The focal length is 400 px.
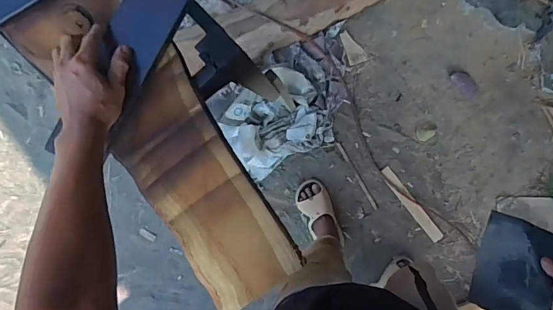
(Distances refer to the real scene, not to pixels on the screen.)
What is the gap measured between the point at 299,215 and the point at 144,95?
85.7 centimetres

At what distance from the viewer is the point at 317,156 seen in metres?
1.409

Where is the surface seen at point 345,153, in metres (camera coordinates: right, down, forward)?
(0.248, -0.003, 1.407)

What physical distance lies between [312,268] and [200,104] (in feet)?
1.109

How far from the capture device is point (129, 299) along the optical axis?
1424 millimetres

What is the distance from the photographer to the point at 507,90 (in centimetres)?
130.0

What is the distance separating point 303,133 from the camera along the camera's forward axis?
134.3 centimetres

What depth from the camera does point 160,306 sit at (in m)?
1.441

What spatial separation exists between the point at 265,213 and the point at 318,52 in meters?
0.866

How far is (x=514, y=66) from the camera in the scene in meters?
1.279

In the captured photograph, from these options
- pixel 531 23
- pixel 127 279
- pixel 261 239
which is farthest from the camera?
pixel 127 279

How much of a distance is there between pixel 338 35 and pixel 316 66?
0.413 ft

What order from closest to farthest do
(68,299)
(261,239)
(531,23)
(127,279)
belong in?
(68,299)
(261,239)
(531,23)
(127,279)

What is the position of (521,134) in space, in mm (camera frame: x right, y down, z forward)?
(847, -71, 1309)

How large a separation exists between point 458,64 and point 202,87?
997 millimetres

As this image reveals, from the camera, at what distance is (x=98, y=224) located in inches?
19.19

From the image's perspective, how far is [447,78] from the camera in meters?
1.332

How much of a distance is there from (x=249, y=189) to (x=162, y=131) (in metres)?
0.158

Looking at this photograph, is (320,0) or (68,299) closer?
(68,299)

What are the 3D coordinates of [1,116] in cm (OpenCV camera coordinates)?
(-88.2, -11.6, 144.8)

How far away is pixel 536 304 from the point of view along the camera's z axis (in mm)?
497

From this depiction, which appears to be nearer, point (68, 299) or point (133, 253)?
point (68, 299)
